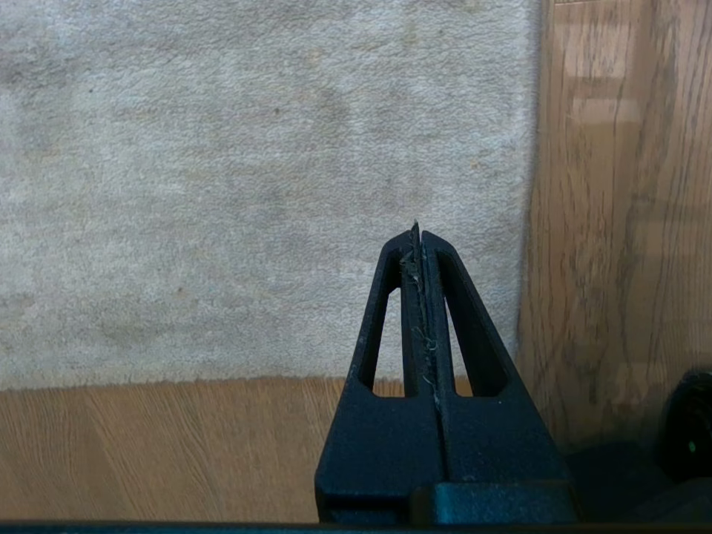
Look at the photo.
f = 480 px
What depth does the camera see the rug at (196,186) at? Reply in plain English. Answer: The rug at (196,186) is at a depth of 45.6 cm.
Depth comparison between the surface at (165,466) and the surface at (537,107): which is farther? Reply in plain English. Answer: Between the surface at (165,466) and the surface at (537,107), the object deeper in the scene is the surface at (165,466).
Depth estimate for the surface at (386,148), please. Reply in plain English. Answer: The camera sees the surface at (386,148) at a depth of 42.9 cm.
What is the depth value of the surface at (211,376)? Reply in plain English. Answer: The photo places the surface at (211,376) at a depth of 53.6 cm.
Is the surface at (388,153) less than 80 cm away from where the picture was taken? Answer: yep
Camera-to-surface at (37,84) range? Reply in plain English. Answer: The estimated depth of the surface at (37,84) from the camera is 43.4 cm.
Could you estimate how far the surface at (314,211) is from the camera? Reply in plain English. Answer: Looking through the camera, the surface at (314,211) is about 45.5 cm away.
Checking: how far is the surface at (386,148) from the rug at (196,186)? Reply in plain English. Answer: A string stretched from the surface at (386,148) to the rug at (196,186) would measure 17.9 cm.
